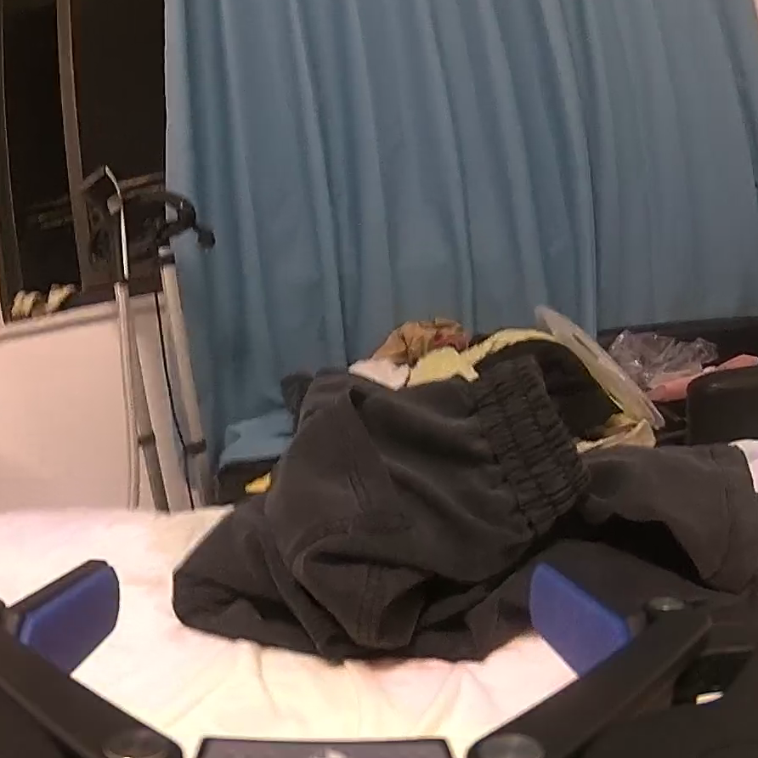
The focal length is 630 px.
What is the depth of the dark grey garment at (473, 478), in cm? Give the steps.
Real span ≈ 18.2 cm
Opposite edges: (466, 382), (487, 654)
Apparent span = √((487 - 466)² + (654 - 382)²) = 273 px
Distance = focal length · real span / apparent span = 630 · 18.2 / 273 = 42.0 cm
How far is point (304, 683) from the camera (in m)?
0.374
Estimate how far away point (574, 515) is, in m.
0.381
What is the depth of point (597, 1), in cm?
130.6
